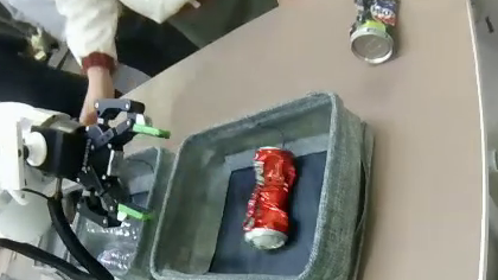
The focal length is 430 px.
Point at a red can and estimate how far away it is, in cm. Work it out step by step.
Pixel: (268, 197)
Endpoints: (262, 248), (278, 147)
Apparent size = √((278 - 262)² + (248 - 147)²) = 102 px
True size ≈ 12.6 cm
Depth = focal length × true size / apparent size = 430 × 12.6 / 102 = 53.1 cm
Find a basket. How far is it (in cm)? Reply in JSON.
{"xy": [348, 195], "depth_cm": 42.0}
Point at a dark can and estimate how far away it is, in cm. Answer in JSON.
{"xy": [375, 20], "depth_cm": 50.0}
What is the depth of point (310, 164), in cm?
54.6
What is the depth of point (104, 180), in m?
0.522
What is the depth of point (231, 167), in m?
0.659
